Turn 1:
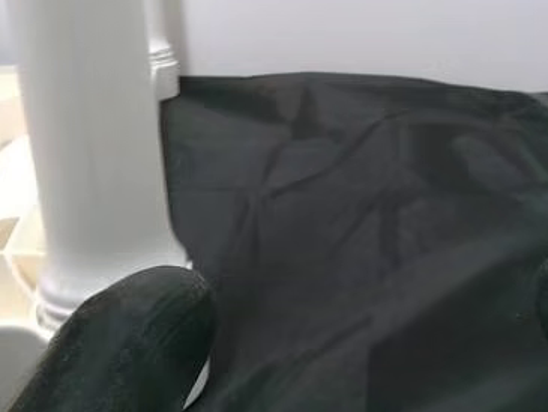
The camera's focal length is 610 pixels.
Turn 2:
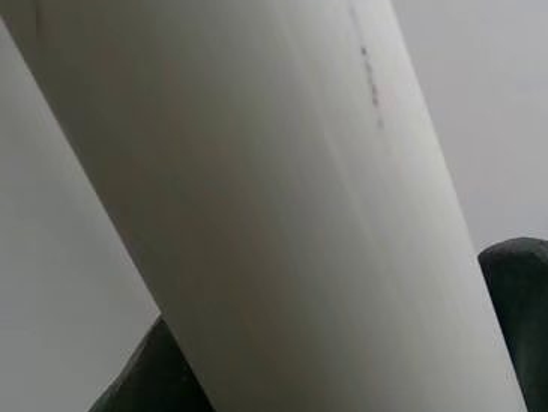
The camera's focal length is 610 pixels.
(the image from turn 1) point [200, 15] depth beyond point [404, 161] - 0.254m
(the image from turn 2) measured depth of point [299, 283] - 0.054m
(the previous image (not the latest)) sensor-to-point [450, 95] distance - 0.650m
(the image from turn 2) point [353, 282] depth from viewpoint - 0.055m
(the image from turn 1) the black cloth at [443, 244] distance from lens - 0.290m
